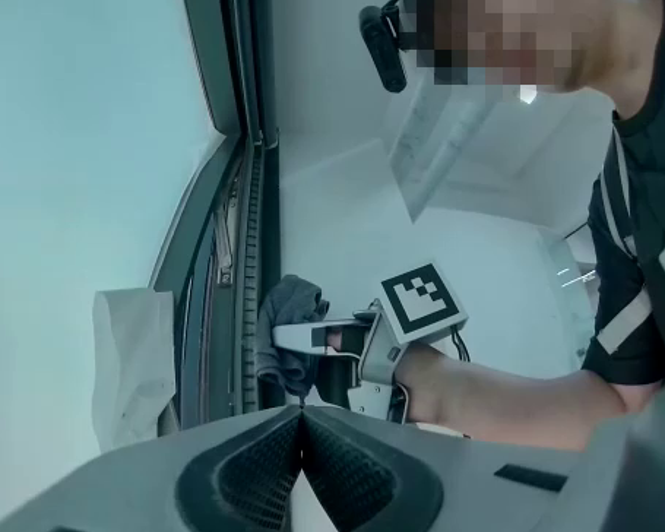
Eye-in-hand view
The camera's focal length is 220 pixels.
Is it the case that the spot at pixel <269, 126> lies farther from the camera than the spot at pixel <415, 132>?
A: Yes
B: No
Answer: B
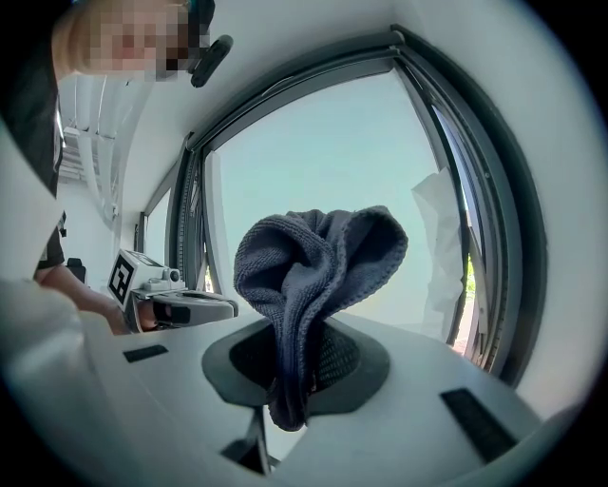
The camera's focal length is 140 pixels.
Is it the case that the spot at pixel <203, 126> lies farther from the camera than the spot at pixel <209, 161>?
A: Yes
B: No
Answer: B
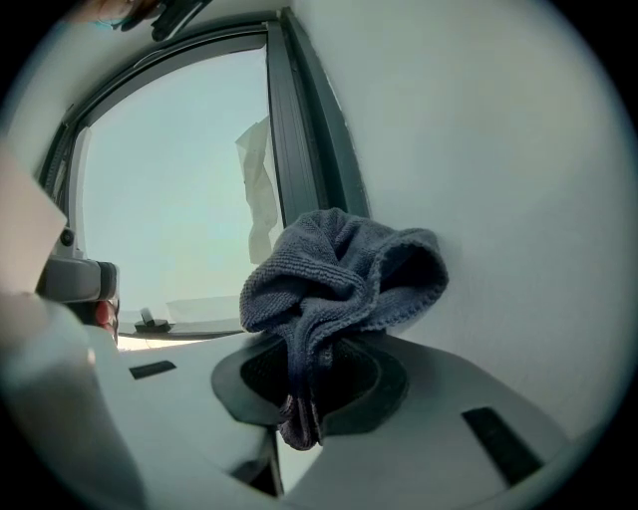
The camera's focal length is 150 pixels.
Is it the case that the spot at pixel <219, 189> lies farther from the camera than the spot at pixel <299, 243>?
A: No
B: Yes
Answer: B
